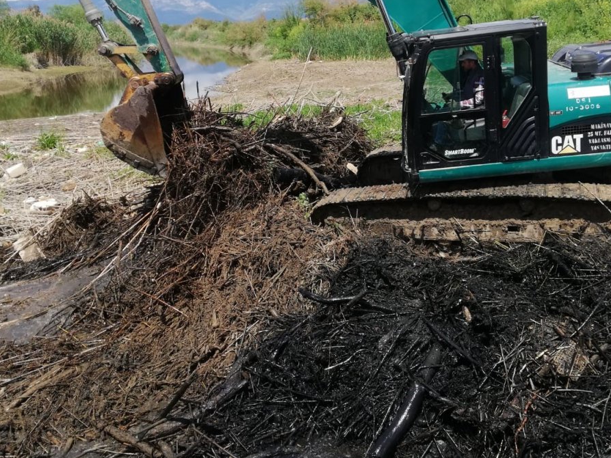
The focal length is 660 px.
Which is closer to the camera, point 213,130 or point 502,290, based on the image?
point 502,290

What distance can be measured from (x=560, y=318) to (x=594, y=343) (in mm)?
305

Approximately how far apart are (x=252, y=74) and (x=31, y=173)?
1509 cm

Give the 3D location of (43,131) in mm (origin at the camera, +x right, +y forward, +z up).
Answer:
(-5342, 13525, 1993)

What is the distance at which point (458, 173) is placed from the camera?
19.5ft

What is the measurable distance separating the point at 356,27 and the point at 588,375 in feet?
75.8

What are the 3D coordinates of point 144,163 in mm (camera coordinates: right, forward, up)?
(-1447, 5947, 594)

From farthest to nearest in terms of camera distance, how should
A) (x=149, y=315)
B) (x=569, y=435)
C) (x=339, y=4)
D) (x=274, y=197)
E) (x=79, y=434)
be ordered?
1. (x=339, y=4)
2. (x=274, y=197)
3. (x=149, y=315)
4. (x=79, y=434)
5. (x=569, y=435)

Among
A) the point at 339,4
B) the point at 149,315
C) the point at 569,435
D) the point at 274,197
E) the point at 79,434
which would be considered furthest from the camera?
the point at 339,4

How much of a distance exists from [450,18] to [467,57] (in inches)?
33.4

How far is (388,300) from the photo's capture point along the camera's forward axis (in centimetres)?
484

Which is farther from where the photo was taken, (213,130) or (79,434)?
(213,130)

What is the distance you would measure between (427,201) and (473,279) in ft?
5.15

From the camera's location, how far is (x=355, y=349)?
448 centimetres

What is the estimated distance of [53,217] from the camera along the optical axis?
7.70 m

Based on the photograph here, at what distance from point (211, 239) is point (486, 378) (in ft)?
9.70

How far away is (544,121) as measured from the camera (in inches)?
222

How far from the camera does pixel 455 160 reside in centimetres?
588

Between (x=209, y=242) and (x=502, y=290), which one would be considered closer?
(x=502, y=290)

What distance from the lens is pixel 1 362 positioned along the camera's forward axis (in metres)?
5.26

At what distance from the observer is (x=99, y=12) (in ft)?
19.4

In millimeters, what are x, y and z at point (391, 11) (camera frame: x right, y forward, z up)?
(798, 6072, 2033)

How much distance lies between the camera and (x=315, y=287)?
5.33 metres
